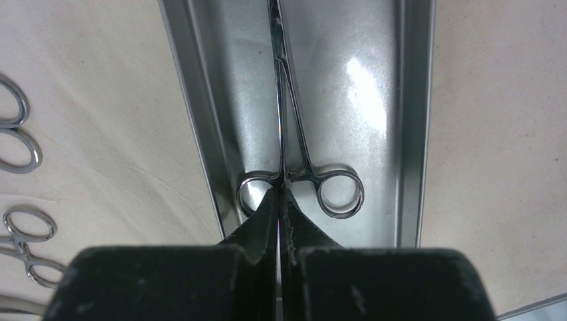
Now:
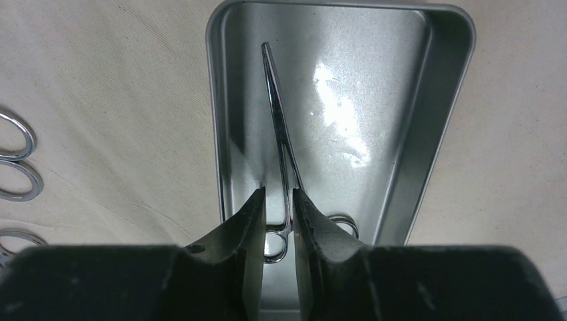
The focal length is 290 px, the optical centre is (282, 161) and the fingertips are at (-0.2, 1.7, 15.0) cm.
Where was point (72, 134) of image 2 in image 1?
[58, 91]
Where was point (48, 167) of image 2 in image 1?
[42, 133]
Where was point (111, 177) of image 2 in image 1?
[100, 137]
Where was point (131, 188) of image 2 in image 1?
[120, 148]
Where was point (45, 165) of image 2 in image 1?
[40, 131]
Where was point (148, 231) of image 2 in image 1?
[144, 198]
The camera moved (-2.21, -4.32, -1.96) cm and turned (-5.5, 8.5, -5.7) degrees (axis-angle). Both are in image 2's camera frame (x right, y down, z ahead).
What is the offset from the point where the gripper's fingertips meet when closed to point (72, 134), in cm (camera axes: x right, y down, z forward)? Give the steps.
Same point in image 1: (58, 91)
Lens distortion: small
With the camera's turn undone = (58, 91) rotated by (5.5, -8.5, 5.7) degrees = (-19, 20)
Disparity in y = 20 - 134 = -114 px
Pixels from centre = 20 - 161 = -141 px
Depth = (focal length × move down - pixels from centre × move ahead) / disparity = (290 × (-4.32) - (-141) × (-1.96)) / (-114) = (-1252.8 - 276.36) / (-114) = -1529.16 / (-114) = 13.4 cm
Right of the camera = (x - centre x) × depth / focal length = (72 - 282) × 13.4 / 290 = -9.7 cm
Down from the camera = (y - centre y) × depth / focal length = (134 - 161) × 13.4 / 290 = -1.2 cm
From the fingertips = (right, down, depth) - fingertips = (-9.7, -1.2, 13.4) - (-0.2, 1.7, 15.0) = (-9.5, -2.9, -1.6) cm
Is that point where the fingertips would close? no
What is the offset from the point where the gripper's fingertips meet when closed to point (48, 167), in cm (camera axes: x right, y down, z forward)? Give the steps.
Same point in image 1: (42, 133)
Lens distortion: small
With the camera's turn undone = (42, 133) rotated by (5.5, -8.5, 5.7) degrees = (-41, 67)
Disparity in y = 67 - 167 = -100 px
Pixels from centre = 67 - 161 = -94 px
Depth = (focal length × move down - pixels from centre × move ahead) / disparity = (290 × (-4.32) - (-94) × (-1.96)) / (-100) = (-1252.8 - 184.24) / (-100) = -1437.04 / (-100) = 14.4 cm
Right of the camera ≈ -11.8 cm
Down from the camera ≈ 0.3 cm
From the fingertips = (right, down, depth) - fingertips = (-11.8, 0.3, 14.4) - (-0.2, 1.7, 15.0) = (-11.6, -1.4, -0.6) cm
Is that point where the fingertips would close? no
